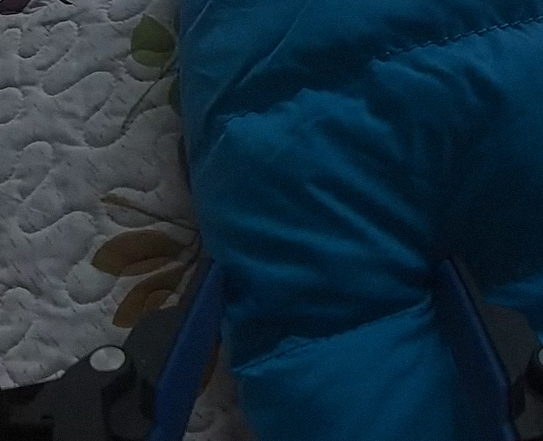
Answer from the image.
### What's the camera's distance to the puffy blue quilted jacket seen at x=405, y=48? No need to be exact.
About 4 inches

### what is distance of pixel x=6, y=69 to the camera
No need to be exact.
About 8 inches

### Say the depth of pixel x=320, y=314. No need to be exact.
About 5 inches

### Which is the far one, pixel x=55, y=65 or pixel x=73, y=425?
Pixel x=55, y=65

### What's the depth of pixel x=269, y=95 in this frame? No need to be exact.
About 5 inches

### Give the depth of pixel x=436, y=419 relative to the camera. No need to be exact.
About 4 inches

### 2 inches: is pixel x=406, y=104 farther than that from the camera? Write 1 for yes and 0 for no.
1

